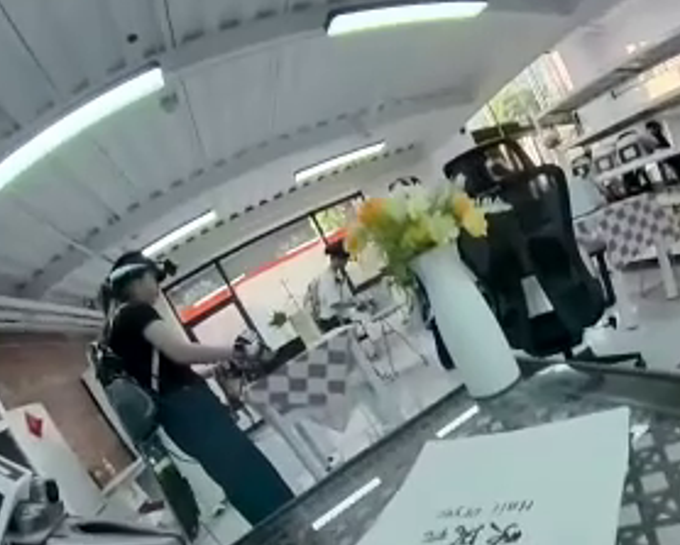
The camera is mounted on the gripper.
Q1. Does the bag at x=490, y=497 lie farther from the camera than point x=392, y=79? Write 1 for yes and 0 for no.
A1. 0

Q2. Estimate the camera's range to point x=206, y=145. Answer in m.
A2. approx. 3.94m

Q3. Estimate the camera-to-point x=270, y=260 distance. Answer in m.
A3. approx. 6.12m

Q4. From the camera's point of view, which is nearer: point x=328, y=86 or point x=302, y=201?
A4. point x=328, y=86

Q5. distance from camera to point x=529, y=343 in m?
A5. approx. 1.32m

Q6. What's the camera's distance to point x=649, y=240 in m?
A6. approx. 1.86m

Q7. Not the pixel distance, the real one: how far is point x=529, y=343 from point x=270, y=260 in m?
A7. approx. 5.13m

